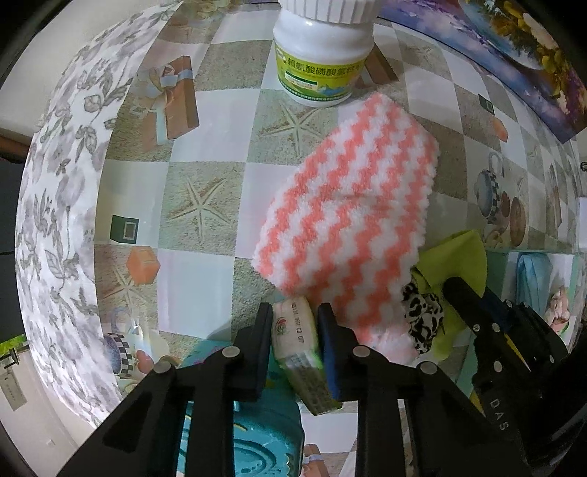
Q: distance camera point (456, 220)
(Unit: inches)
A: 5.9 in.
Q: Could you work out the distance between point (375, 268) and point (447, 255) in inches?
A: 2.2 in.
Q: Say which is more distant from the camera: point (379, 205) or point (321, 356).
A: Point (379, 205).
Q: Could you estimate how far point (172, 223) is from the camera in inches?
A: 5.8 in.
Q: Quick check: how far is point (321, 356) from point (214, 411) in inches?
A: 2.2 in.
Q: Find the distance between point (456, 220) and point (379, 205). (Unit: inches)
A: 3.5 in.
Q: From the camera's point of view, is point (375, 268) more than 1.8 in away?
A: Yep.
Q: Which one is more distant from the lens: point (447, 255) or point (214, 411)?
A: Point (447, 255).
